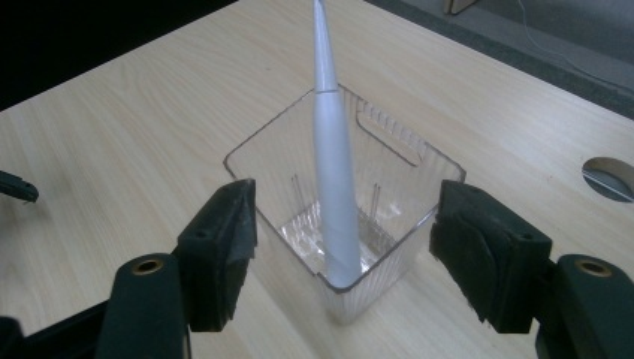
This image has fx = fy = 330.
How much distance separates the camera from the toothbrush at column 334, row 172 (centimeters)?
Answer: 20.7 centimeters.
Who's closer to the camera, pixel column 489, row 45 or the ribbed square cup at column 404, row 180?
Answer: The ribbed square cup at column 404, row 180.
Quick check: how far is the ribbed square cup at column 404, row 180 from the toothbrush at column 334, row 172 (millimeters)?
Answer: 46 millimeters.
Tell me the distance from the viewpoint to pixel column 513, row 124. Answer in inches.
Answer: 13.0 inches.
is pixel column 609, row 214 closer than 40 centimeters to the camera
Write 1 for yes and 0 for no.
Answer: 1
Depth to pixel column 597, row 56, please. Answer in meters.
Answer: 1.192 meters.
